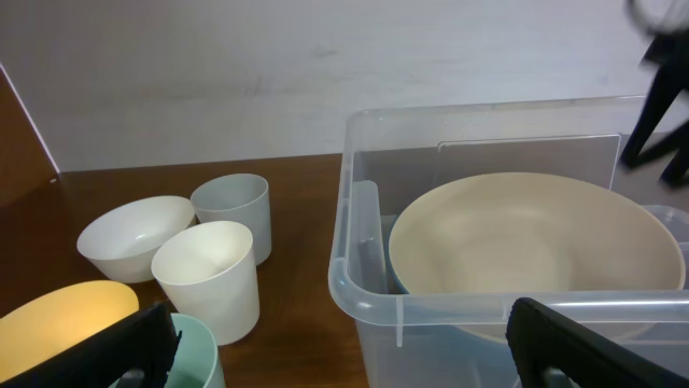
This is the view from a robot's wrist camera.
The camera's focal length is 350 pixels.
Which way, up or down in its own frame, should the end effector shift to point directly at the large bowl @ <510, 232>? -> down
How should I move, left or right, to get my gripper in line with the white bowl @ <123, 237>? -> left
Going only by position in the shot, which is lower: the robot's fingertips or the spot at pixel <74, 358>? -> the spot at pixel <74, 358>
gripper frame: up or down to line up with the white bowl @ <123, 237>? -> down
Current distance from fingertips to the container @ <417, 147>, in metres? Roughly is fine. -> 0.29 meters
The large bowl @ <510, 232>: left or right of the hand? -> right
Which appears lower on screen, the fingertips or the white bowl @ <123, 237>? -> the fingertips
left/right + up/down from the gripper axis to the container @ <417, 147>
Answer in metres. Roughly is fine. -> right 0.07 meters, down 0.04 meters
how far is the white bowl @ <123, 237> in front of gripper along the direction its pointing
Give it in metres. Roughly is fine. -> 0.27 meters
